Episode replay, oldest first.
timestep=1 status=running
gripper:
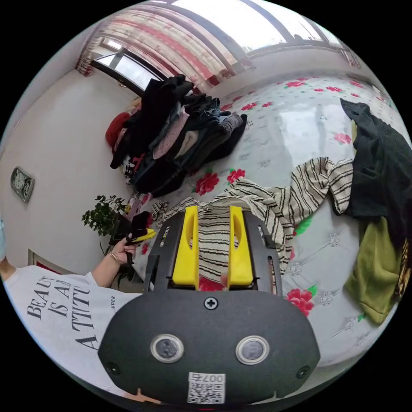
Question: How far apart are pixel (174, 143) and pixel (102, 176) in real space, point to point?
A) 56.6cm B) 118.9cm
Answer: B)

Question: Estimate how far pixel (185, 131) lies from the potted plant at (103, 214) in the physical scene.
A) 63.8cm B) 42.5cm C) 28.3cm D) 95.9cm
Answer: D)

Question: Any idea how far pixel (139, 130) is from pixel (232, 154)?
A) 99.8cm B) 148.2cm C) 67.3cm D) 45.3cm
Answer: D)

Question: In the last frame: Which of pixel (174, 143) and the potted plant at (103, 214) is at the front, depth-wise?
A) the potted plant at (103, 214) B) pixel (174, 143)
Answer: B)

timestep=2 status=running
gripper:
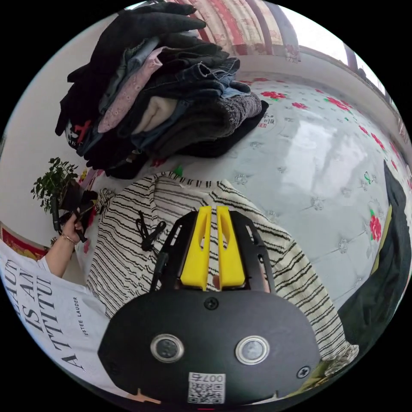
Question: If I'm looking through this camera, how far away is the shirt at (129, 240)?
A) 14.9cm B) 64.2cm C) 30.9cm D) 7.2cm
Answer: C)

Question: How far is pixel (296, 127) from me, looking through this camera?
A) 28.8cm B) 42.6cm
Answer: A)

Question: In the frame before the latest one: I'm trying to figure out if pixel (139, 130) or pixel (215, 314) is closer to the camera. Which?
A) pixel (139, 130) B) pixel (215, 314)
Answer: B)

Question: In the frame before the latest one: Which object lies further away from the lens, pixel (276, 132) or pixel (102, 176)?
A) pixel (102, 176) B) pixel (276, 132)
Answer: A)

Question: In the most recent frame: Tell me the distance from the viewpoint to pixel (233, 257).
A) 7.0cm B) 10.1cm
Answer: A)

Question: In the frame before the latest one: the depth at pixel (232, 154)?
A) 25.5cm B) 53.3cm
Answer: B)

